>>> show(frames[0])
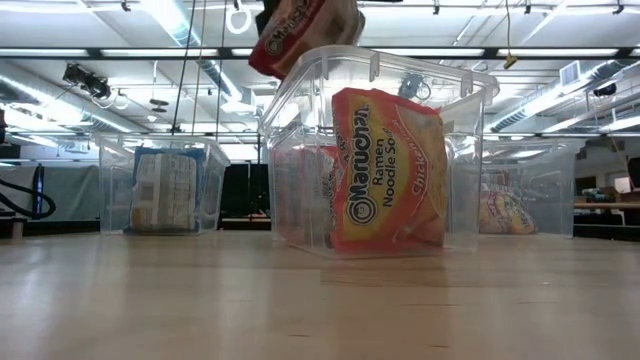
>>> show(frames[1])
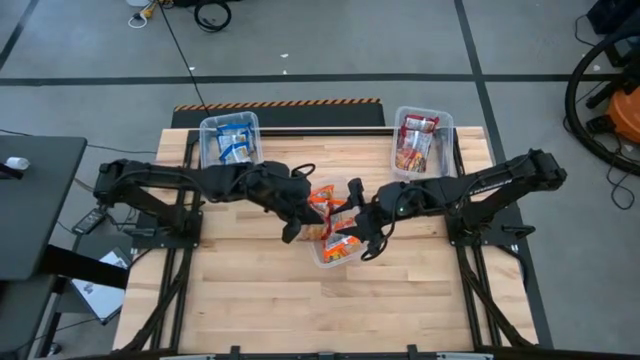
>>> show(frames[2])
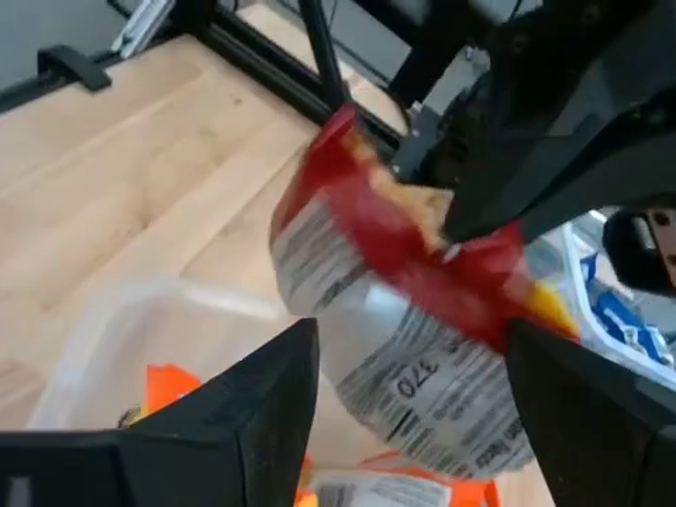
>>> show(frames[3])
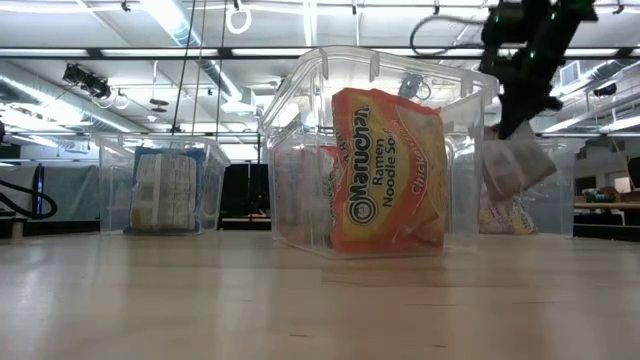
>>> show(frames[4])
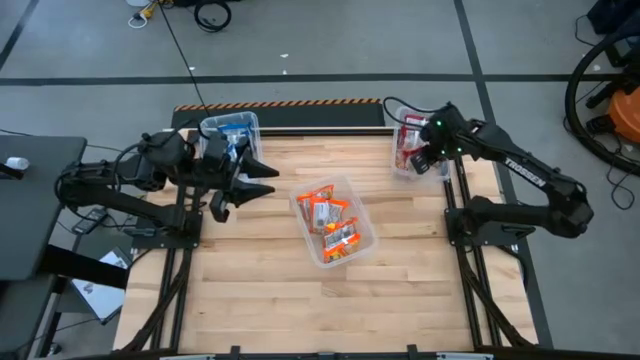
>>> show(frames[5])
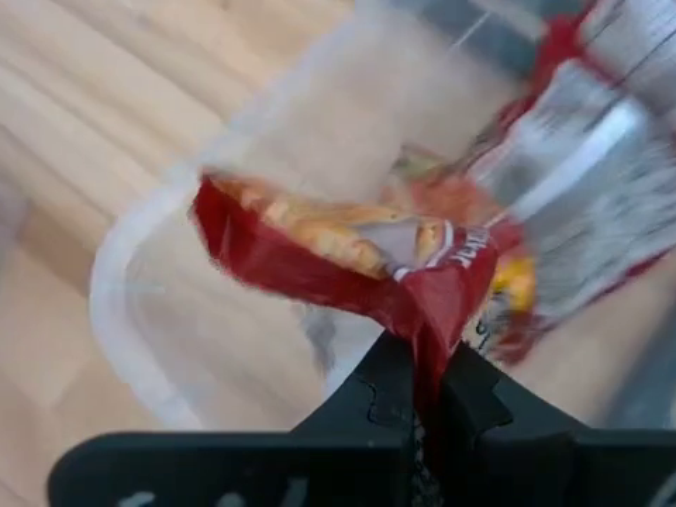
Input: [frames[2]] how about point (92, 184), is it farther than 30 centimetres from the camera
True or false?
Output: True.
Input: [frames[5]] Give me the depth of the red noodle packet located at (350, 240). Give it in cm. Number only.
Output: 10.1
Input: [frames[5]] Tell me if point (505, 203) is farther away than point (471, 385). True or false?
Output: True.
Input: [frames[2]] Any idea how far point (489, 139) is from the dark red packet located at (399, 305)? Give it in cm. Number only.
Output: 5.9
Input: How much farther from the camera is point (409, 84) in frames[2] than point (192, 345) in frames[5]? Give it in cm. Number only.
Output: 61.0
